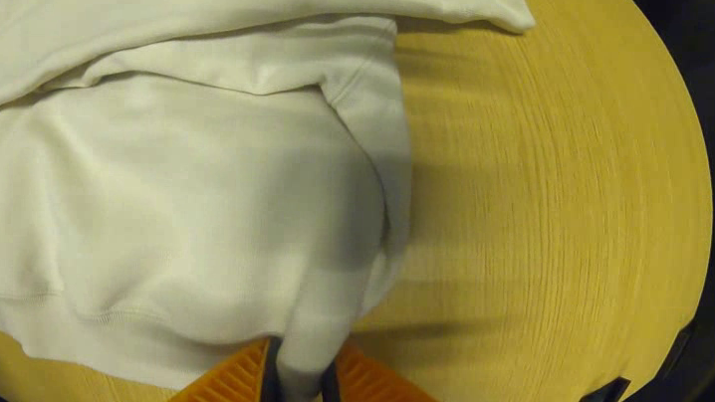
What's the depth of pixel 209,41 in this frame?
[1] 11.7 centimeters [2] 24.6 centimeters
1
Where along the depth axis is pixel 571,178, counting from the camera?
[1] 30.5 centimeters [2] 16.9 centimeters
2
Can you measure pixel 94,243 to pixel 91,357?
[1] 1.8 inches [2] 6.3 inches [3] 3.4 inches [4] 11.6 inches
3
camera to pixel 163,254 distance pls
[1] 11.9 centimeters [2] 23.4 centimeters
1
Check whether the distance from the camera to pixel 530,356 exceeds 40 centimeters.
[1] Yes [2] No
2
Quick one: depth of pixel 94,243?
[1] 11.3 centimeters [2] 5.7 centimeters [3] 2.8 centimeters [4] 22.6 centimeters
1
